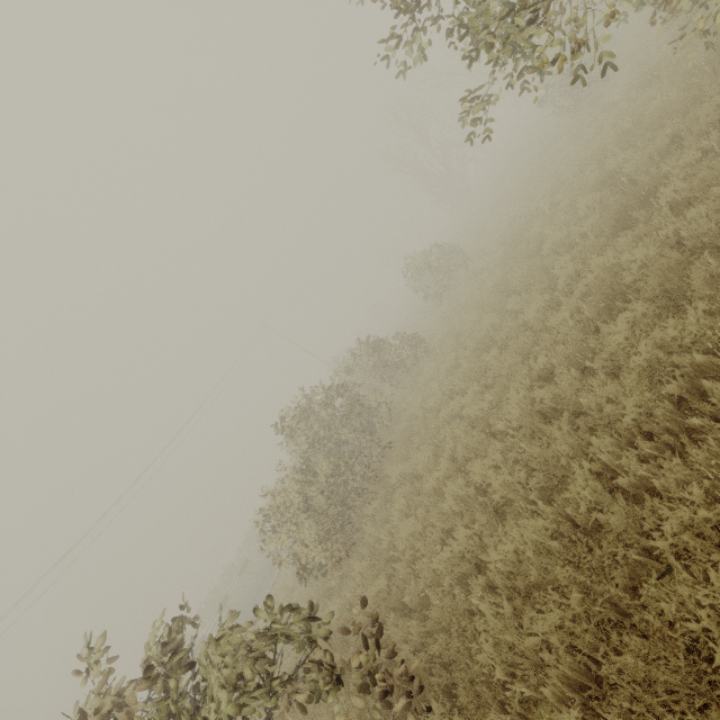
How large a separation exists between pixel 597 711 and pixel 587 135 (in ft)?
46.3

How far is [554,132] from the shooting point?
16.2 m

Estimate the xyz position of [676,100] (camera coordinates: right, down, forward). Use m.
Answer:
(6.45, -5.28, 7.33)

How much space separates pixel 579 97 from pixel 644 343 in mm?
16421

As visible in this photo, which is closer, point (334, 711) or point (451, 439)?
point (334, 711)

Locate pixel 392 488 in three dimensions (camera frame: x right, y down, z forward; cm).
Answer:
(82, 328, 917)

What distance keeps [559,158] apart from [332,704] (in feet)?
53.7

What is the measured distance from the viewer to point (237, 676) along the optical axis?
360 centimetres

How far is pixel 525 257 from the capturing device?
996 cm

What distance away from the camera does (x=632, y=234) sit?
581 cm

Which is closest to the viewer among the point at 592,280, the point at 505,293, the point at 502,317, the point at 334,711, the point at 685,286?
the point at 685,286

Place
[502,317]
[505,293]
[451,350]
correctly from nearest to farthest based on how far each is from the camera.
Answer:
[502,317] → [505,293] → [451,350]

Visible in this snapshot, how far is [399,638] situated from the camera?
5.11 meters

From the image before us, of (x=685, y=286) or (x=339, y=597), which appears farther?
(x=339, y=597)

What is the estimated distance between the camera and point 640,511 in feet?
10.5

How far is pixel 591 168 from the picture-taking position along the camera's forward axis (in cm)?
918

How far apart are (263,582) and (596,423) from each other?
17.2 meters

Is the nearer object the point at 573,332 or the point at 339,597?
the point at 573,332
